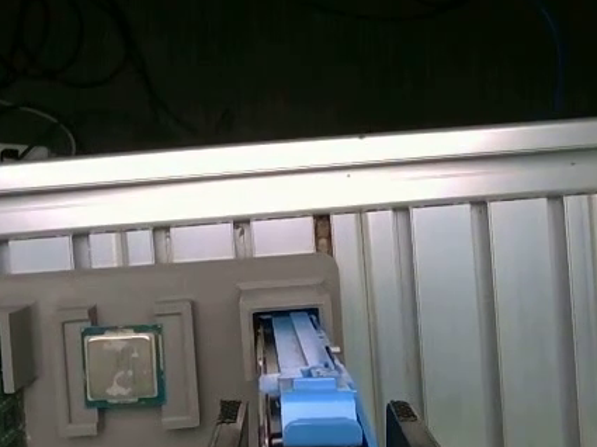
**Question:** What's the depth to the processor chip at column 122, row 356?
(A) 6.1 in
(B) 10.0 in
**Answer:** (B) 10.0 in

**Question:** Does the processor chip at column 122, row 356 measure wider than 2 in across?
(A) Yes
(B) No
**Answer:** (B) No

